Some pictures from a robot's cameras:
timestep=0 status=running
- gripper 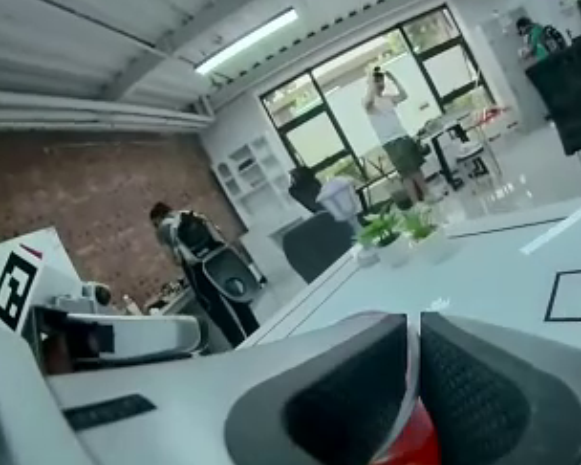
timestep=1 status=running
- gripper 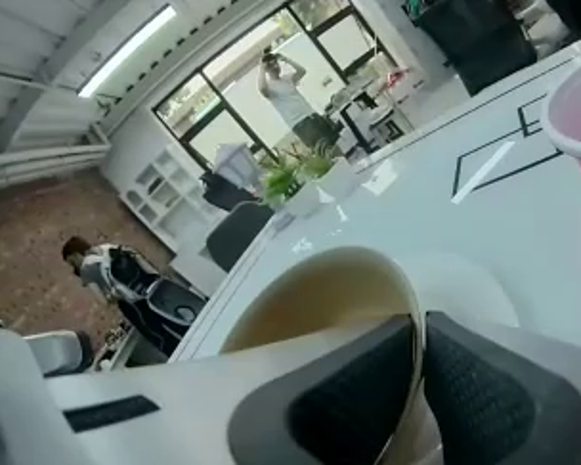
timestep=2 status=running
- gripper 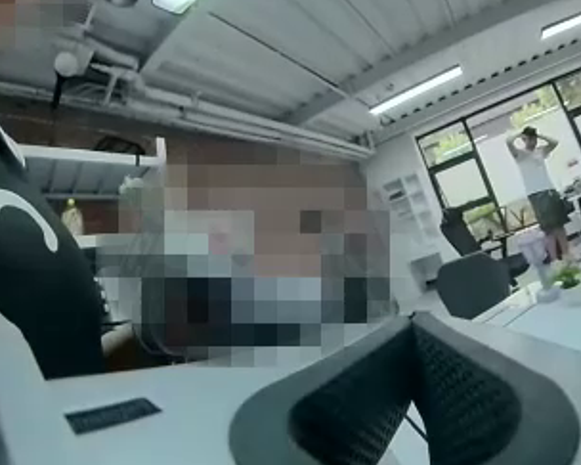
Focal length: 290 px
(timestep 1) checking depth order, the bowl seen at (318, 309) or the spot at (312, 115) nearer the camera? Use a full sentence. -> Between the bowl seen at (318, 309) and the spot at (312, 115), the one that comes first in depth is the bowl seen at (318, 309).
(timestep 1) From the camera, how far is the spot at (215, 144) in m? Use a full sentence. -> Relative to the camera, the spot at (215, 144) sits at a depth of 4.30 metres.
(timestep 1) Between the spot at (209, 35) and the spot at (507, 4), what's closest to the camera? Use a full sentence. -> Of the two, the spot at (209, 35) and the spot at (507, 4), the one nearest the camera is the spot at (507, 4).
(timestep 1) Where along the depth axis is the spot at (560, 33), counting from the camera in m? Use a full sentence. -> The estimated depth of the spot at (560, 33) from the camera is 0.92 metres.
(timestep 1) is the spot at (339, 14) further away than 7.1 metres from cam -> no
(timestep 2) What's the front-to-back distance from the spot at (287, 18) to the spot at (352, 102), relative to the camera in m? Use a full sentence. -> The distance from the camera to the spot at (352, 102) exceeds that to the spot at (287, 18) by 1.44 metres.
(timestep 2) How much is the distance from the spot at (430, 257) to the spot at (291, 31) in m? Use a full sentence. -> distance from the spot at (430, 257) to the spot at (291, 31) is roughly 3.48 metres
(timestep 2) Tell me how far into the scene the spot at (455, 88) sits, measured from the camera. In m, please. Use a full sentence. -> The spot at (455, 88) has a depth from the camera of 3.37 metres.
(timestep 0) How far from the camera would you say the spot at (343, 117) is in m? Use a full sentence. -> In camera coordinates, the spot at (343, 117) has a depth of 3.87 metres.
